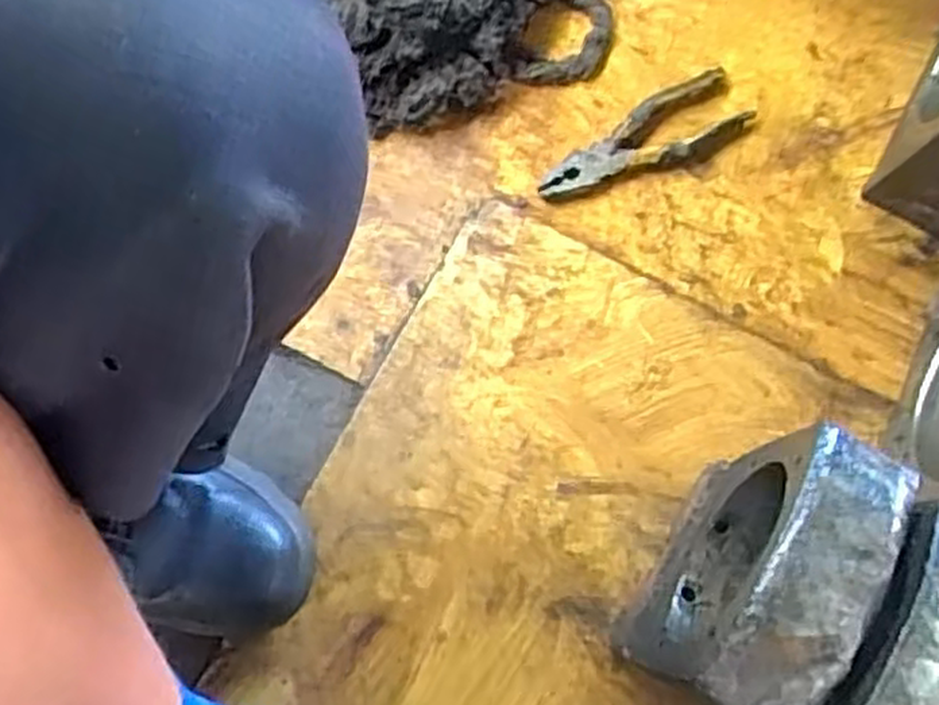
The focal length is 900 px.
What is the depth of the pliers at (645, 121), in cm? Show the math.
Edges: (541, 181), (725, 89)
Real span across the view ≈ 15.8 cm
Span in pixels = √((725 - 541)² + (181 - 89)²) = 206 px
Depth = focal length × real span / span in pixels = 900 × 15.8 / 206 = 69.0 cm
